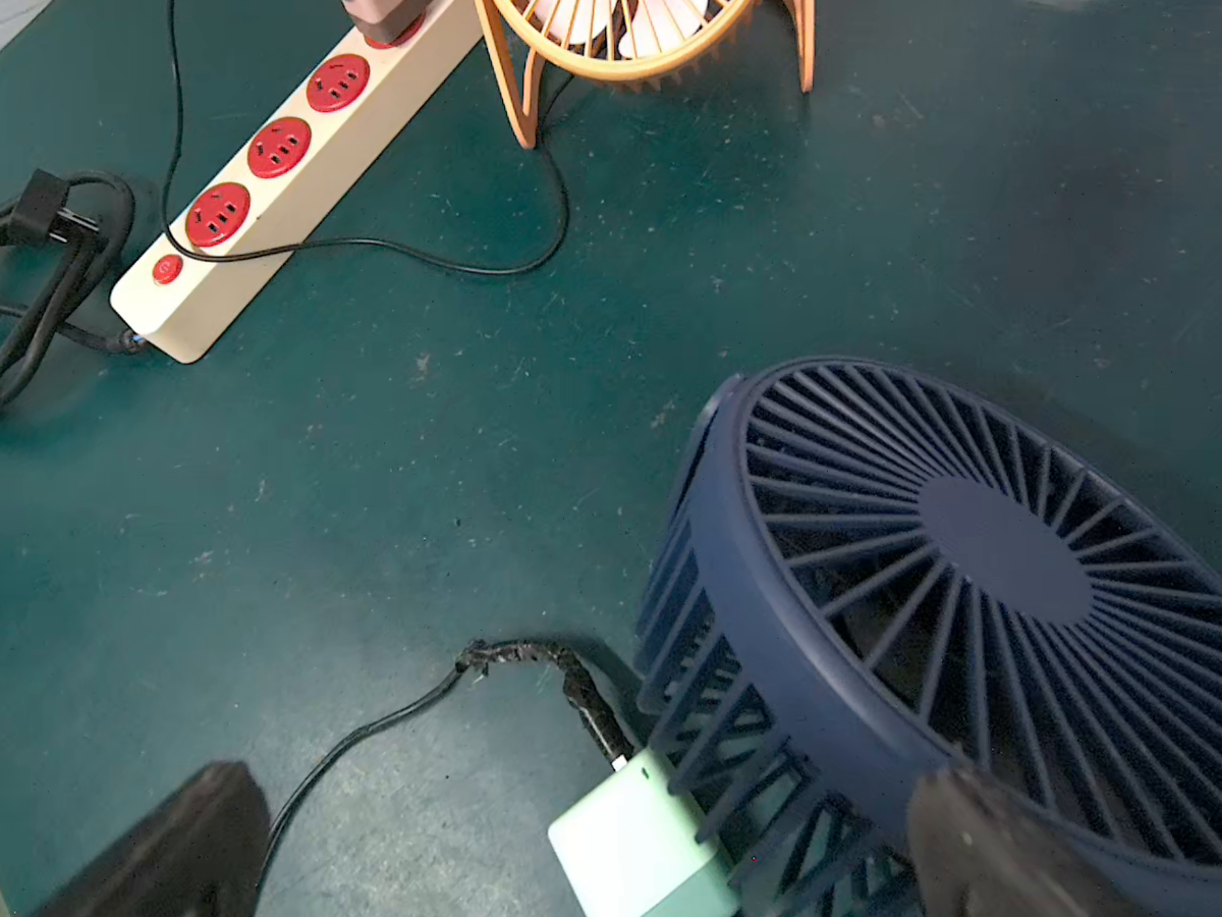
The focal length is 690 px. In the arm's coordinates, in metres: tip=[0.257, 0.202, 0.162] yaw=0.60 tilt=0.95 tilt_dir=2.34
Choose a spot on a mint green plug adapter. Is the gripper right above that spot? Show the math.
Mint green plug adapter: pixel (650, 878)
Where the gripper would land: (673, 799)
Offset right in the picture ≈ -0.008 m
Offset up in the picture ≈ -0.019 m
Picture right, in the arm's axes = (cos(yaw), sin(yaw)) = (cos(0.60), sin(0.60)) = (0.825, 0.565)
Picture up, in the arm's axes = (-sin(yaw), cos(yaw)) = (-0.565, 0.825)
Move = offset right × picture right + offset up × picture up = -0.008 × (0.825, 0.565) + (-0.019) × (-0.565, 0.825) = (0.004, -0.020) m
New position = tip + move = (0.257, 0.202) + (0.004, -0.020) = (0.261, 0.182) m
Length of the move = √(0.004² + (-0.020)²) = 0.02040 m
Lined up (within 0.02 m)? 0.02040 ≥ 0.02, so no
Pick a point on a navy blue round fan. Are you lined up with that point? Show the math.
Navy blue round fan: pixel (922, 598)
Where the gripper would land: (673, 799)
Offset right in the picture ≈ 0.061 m
Offset up in the picture ≈ 0.037 m
Picture right, in the arm's axes = (cos(yaw), sin(yaw)) = (cos(0.60), sin(0.60)) = (0.825, 0.565)
Picture up, in the arm's axes = (-sin(yaw), cos(yaw)) = (-0.565, 0.825)
Move = offset right × picture right + offset up × picture up = 0.061 × (0.825, 0.565) + 0.037 × (-0.565, 0.825) = (0.029, 0.065) m
New position = tip + move = (0.257, 0.202) + (0.029, 0.065) = (0.286, 0.267) m
Length of the move = √(0.029² + 0.065²) = 0.071 m
Lined up (within 0.02 m)? 0.071 ≥ 0.02, so no
